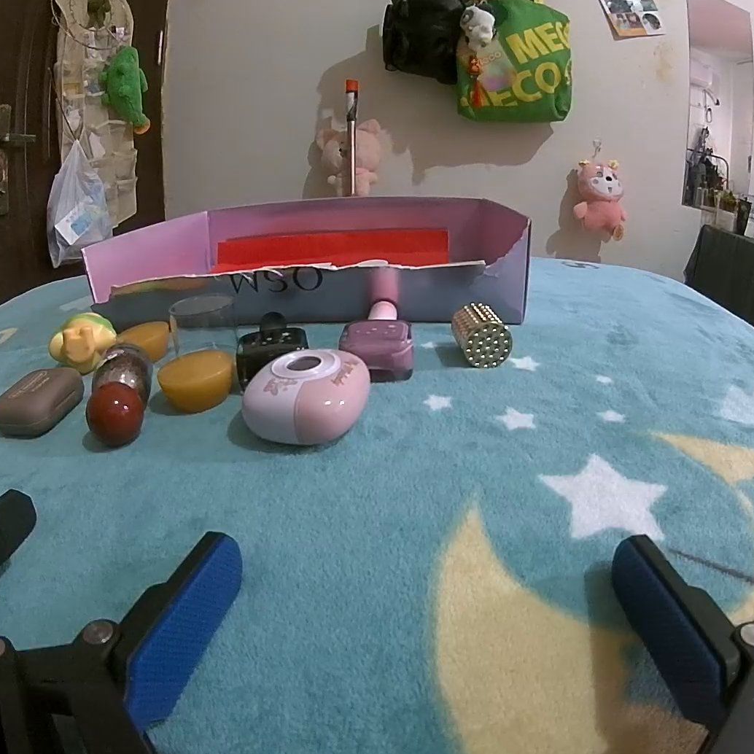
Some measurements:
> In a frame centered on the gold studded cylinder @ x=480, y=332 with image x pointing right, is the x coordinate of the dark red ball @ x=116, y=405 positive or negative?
negative
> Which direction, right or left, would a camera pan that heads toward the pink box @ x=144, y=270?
left
